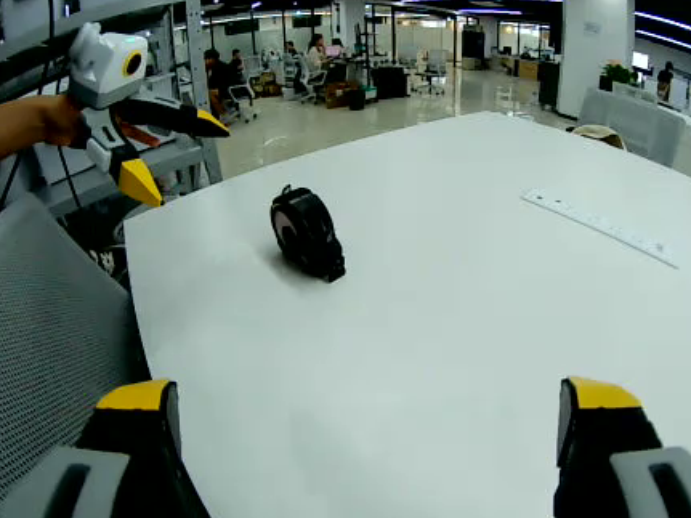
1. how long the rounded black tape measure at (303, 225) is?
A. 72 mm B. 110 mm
B
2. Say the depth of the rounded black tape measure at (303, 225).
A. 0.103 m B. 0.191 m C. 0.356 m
C
